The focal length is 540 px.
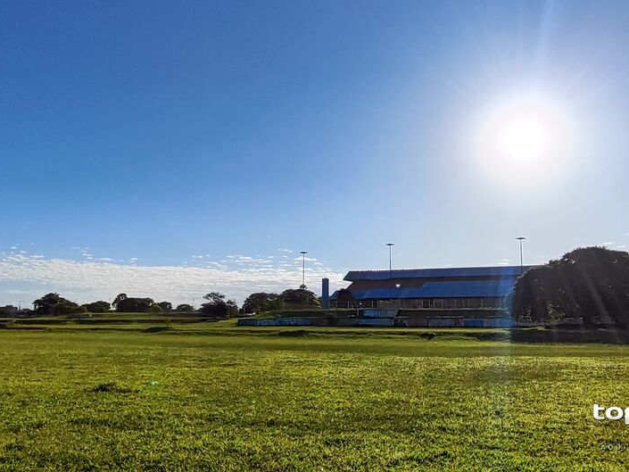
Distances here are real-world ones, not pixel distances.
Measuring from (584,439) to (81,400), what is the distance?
973 cm

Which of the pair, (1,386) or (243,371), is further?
(243,371)

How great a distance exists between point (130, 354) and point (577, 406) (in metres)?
19.5

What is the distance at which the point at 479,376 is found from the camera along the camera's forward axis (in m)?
15.0

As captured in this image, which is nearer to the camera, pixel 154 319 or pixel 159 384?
pixel 159 384

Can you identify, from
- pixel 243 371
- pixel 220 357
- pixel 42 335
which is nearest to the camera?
pixel 243 371

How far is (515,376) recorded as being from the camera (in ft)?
49.4

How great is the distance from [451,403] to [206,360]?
1249 cm

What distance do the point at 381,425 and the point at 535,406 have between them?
3435 millimetres

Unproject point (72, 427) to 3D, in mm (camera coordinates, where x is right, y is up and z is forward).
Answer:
(-4019, -3194, 9091)

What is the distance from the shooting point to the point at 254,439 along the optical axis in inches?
322

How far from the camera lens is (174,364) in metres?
19.4

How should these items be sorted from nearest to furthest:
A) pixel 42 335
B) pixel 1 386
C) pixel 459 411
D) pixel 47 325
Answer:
pixel 459 411 < pixel 1 386 < pixel 42 335 < pixel 47 325

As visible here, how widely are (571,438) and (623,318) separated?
43359mm

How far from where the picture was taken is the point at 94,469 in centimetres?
694

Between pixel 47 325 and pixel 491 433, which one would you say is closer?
pixel 491 433

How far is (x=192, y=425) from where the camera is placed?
918 centimetres

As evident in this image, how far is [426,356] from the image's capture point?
2299 centimetres

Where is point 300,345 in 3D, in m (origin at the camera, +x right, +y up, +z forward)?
(-0.81, -6.34, 31.17)

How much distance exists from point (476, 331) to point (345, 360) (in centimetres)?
2668

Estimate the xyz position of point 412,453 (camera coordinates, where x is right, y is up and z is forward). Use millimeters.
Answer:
(1343, -2977, 7346)

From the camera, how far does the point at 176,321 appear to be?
75.6 metres

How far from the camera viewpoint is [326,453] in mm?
7407
